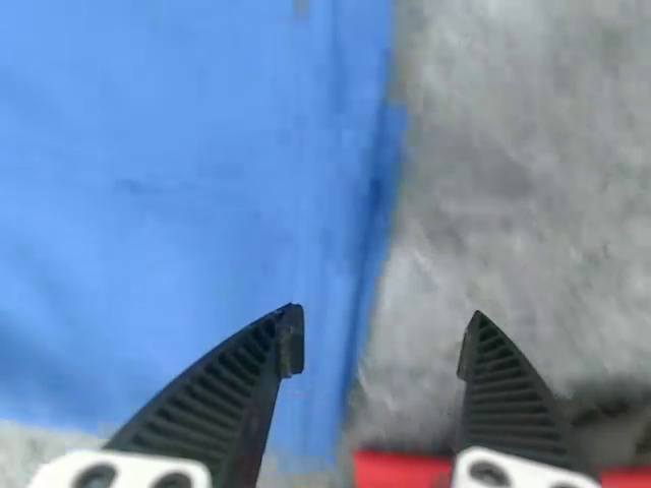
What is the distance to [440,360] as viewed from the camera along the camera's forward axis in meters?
0.173

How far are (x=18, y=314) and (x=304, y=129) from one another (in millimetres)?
126

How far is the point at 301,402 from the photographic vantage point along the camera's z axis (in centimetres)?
18.1

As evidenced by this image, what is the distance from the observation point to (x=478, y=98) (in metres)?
0.138

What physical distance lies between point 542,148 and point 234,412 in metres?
0.118

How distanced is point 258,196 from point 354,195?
0.103 feet

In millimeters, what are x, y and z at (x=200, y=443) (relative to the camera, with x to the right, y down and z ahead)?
(-24, 35, 81)

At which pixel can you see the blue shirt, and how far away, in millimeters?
(184, 184), 150 millimeters

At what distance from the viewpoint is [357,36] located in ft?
0.433

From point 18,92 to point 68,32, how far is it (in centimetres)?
2.5

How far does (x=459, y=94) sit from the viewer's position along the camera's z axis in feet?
0.451

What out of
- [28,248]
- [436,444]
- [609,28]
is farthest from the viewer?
[436,444]

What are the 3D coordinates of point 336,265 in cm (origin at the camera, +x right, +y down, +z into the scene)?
(0.1, 0.7, 15.9)

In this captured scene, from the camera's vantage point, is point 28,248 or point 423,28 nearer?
point 423,28

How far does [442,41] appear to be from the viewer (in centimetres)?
13.2

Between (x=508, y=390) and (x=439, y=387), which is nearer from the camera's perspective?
(x=508, y=390)

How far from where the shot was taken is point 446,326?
0.167 m

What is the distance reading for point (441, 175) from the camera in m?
0.147
